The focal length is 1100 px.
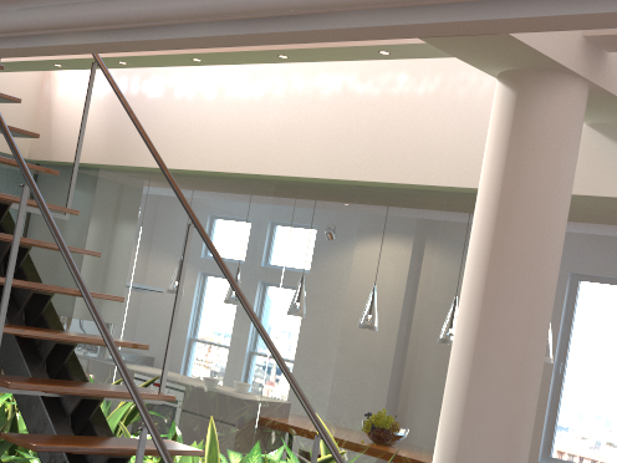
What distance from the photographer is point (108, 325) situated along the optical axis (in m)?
6.71

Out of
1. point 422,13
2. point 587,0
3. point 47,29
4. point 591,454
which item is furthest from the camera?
point 591,454

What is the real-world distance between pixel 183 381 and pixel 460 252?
1898 mm

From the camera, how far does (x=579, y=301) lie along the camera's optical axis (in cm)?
987

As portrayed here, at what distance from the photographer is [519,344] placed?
3917 millimetres

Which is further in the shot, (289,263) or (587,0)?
(289,263)

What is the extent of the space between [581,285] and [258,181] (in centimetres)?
469

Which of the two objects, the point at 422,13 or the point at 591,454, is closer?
the point at 422,13

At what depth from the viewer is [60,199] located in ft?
23.7

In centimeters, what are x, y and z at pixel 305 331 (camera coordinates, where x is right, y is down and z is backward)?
(-2, 52, -571)

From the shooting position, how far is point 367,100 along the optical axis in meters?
5.51

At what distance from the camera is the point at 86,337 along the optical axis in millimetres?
4069

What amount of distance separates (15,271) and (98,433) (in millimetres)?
846

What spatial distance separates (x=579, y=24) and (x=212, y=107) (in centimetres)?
405

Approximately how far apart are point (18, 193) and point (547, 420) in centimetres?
513

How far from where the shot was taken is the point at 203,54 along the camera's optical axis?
5.23 meters

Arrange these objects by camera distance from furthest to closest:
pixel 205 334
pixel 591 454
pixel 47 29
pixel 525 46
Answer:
pixel 591 454
pixel 205 334
pixel 525 46
pixel 47 29

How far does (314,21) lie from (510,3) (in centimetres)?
54

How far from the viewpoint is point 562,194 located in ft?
13.1

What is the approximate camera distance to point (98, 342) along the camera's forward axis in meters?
4.11

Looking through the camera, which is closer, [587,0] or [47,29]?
[587,0]

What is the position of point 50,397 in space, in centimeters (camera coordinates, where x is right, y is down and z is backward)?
(-93, 60, -390)

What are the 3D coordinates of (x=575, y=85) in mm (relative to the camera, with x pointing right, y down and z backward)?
(942, -517, -4006)
